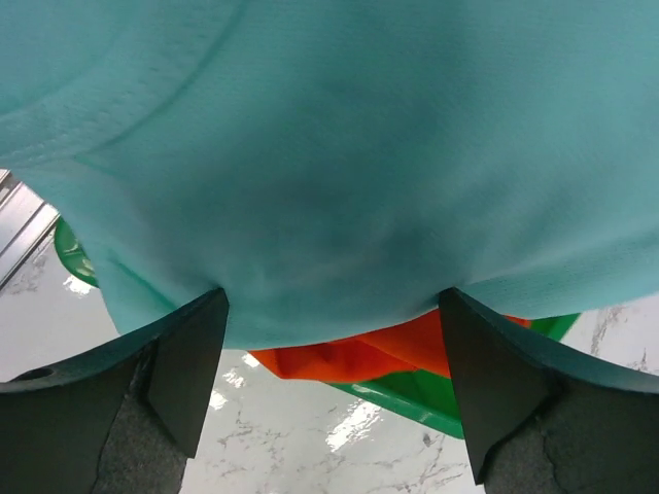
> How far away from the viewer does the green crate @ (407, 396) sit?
22.0 centimetres
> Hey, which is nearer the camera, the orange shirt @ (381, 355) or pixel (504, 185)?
Pixel (504, 185)
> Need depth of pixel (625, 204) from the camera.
13.5 centimetres
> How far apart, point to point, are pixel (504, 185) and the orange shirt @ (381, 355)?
9.7 centimetres
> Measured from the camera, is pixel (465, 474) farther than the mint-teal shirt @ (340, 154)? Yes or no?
Yes
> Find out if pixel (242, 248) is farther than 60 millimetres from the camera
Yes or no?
Yes
